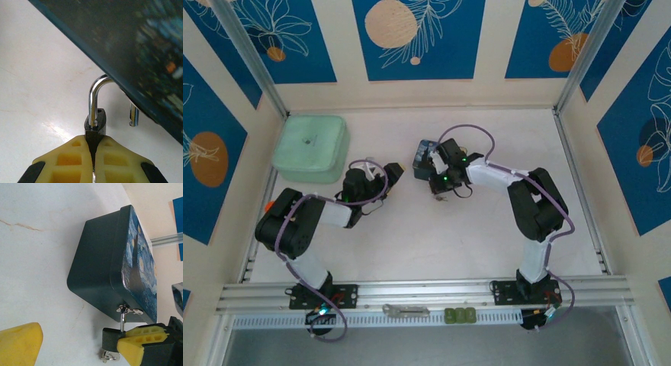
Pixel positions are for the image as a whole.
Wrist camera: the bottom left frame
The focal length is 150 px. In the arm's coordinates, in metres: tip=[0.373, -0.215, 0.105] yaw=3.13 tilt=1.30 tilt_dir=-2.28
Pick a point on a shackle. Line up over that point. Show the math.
Shackle: pixel (122, 323)
Where the gripper would land: (23, 329)
Gap right in the image ≈ 0.106 m
Gap up in the image ≈ 0.008 m
Image right, in the arm's axes = (cos(yaw), sin(yaw)) = (cos(3.13), sin(3.13)) = (-1.000, 0.012)
Image up, in the arm's axes = (-sin(yaw), cos(yaw)) = (-0.012, -1.000)
Move = gap right · image right + gap up · image up = 0.106 · (-1.000, 0.012) + 0.008 · (-0.012, -1.000) = (-0.106, -0.007) m
Goal = tip + move = (0.373, -0.215) + (-0.106, -0.007) = (0.267, -0.222) m
Length of the move = √((-0.106)² + (-0.007)²) = 0.106 m
Lined up already (within 0.02 m)? 0.106 ≥ 0.02, so no
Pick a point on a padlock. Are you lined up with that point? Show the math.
Padlock: pixel (112, 339)
Where the gripper would land: (23, 329)
Gap right in the image ≈ 0.104 m
Gap up in the image ≈ -0.012 m
Image right, in the arm's axes = (cos(yaw), sin(yaw)) = (cos(3.13), sin(3.13)) = (-1.000, 0.012)
Image up, in the arm's axes = (-sin(yaw), cos(yaw)) = (-0.012, -1.000)
Move = gap right · image right + gap up · image up = 0.104 · (-1.000, 0.012) + (-0.012) · (-0.012, -1.000) = (-0.104, 0.013) m
Goal = tip + move = (0.373, -0.215) + (-0.104, 0.013) = (0.269, -0.202) m
Length of the move = √((-0.104)² + 0.013²) = 0.105 m
Lined up (within 0.02 m)? 0.105 ≥ 0.02, so no
